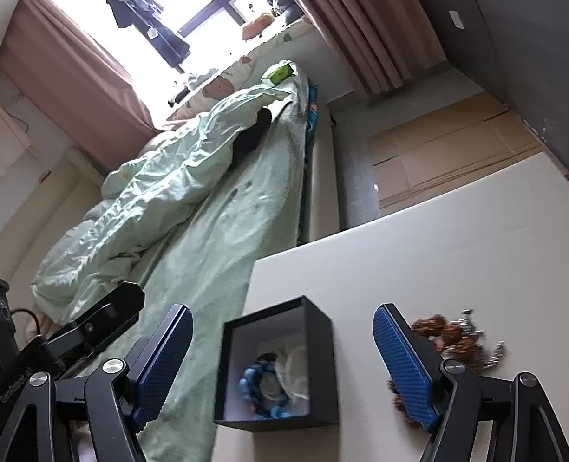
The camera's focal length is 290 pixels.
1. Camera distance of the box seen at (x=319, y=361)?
22.9 centimeters
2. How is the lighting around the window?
Very bright, washed out
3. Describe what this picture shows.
A gripper with blue-tipped fingers is held over a white table with an open black box and some brown beaded items, next to a bed with rumpled pale green fabric.
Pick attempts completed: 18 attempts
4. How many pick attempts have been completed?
18 pick attempts have been completed.
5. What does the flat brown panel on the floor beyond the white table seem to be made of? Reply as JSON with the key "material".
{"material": "cardboard"}
